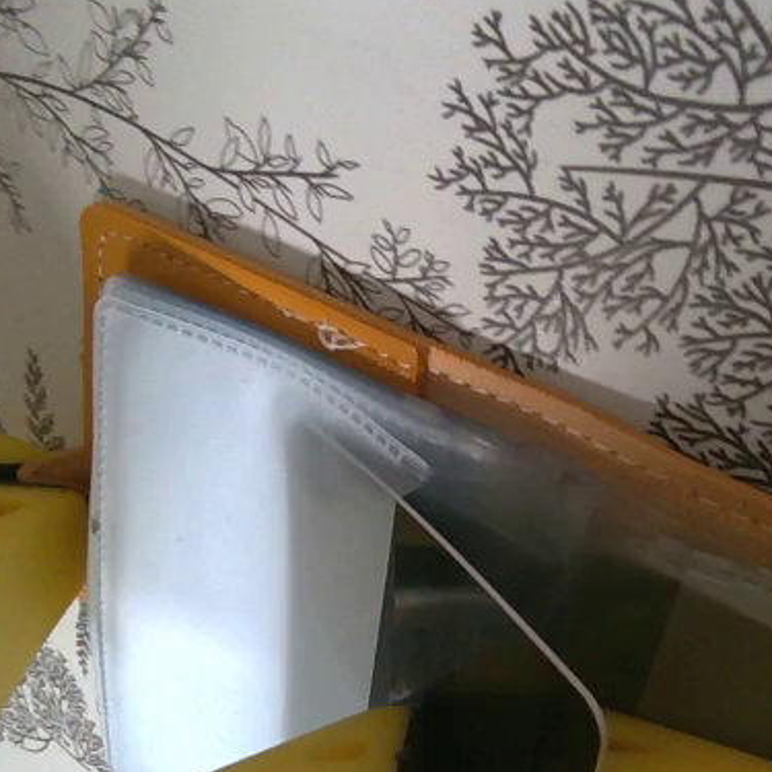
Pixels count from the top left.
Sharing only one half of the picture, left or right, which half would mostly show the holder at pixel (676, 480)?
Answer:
Right.
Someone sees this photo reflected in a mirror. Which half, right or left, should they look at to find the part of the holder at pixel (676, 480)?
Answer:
Left.
